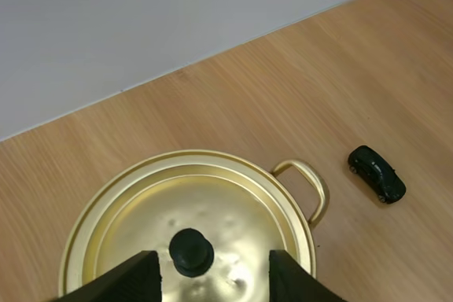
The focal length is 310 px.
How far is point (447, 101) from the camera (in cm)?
39.0
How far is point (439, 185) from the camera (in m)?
0.34
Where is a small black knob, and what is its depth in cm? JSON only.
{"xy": [191, 252], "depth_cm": 18.7}
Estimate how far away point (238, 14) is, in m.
0.36
